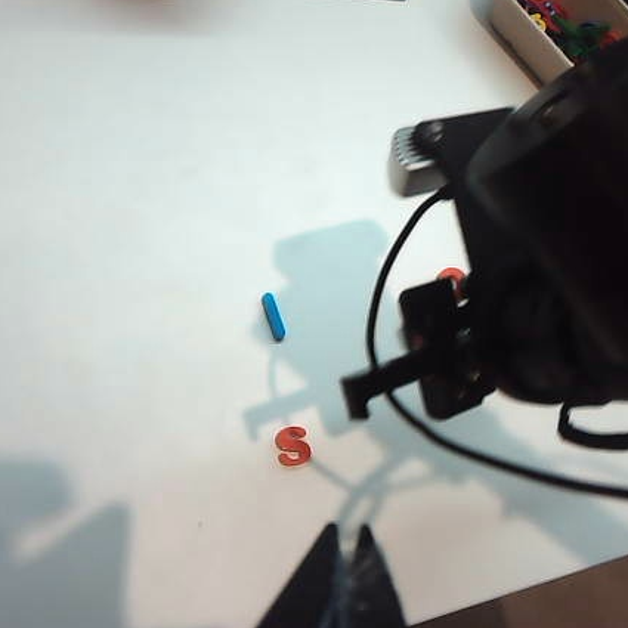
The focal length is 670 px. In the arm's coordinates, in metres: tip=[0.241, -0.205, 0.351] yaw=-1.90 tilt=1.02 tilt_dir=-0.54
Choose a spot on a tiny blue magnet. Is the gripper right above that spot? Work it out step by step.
Tiny blue magnet: at (269, 302)
Going straight down, the gripper lands at: (196, 606)
Error right in the image ≈ 0.015 m
Error up in the image ≈ 0.178 m
Image right, in the arm's axes = (cos(yaw), sin(yaw)) = (cos(-1.90), sin(-1.90)) = (-0.323, -0.946)
Image up, in the arm's axes = (-sin(yaw), cos(yaw)) = (0.946, -0.323)
Move = error right * image right + error up * image up = 0.015 * (-0.323, -0.946) + 0.178 * (0.946, -0.323) = (0.164, -0.072) m
New position = tip + move = (0.241, -0.205) + (0.164, -0.072) = (0.405, -0.277) m
Length of the move = sqrt(0.164^2 + (-0.072)^2) = 0.179 m
Lined up (within 0.02 m)? 0.179 >= 0.02, so no
